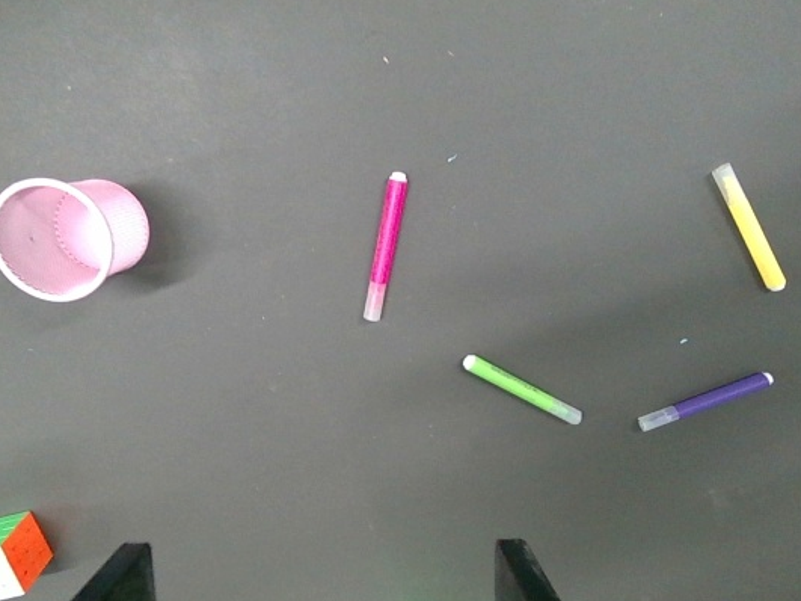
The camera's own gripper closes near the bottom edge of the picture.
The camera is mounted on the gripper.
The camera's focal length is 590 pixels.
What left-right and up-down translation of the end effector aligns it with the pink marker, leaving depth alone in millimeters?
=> 36 millimetres right, 168 millimetres up.
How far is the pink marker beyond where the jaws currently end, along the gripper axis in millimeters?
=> 362 millimetres.
